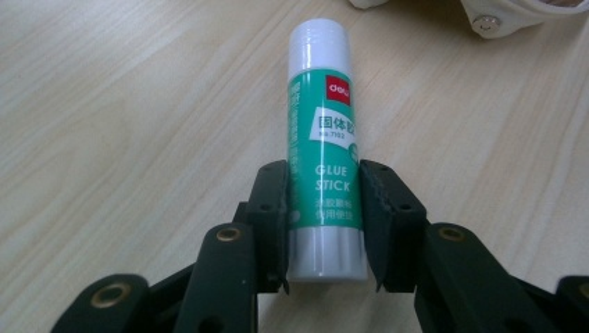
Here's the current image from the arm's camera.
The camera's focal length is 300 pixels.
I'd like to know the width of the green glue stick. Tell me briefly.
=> About 2.1 cm across.
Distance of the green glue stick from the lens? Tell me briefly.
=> Looks like 8.0 cm.
